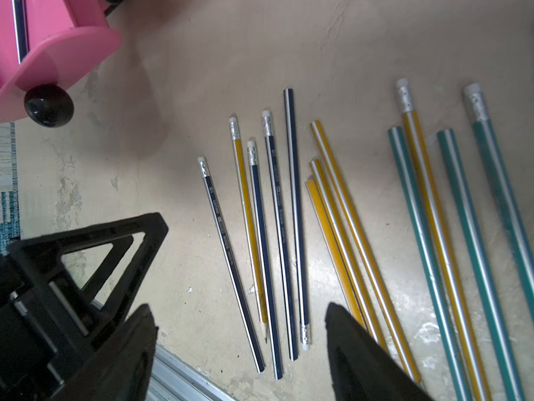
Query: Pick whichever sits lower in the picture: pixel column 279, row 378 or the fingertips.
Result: Pixel column 279, row 378.
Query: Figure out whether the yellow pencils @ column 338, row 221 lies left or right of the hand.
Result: Right.
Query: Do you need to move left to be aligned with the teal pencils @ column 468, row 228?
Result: No.
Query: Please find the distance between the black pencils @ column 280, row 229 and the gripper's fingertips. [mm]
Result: Roughly 111 millimetres.
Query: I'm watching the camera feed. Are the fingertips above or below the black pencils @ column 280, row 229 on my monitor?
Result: Below.
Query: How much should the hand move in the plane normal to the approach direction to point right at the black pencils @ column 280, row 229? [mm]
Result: Right by 32 millimetres / down by 35 millimetres.
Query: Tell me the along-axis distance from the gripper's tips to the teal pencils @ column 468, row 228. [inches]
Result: Roughly 2.0 inches.
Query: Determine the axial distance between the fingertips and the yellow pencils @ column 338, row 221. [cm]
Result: Roughly 8.3 centimetres.
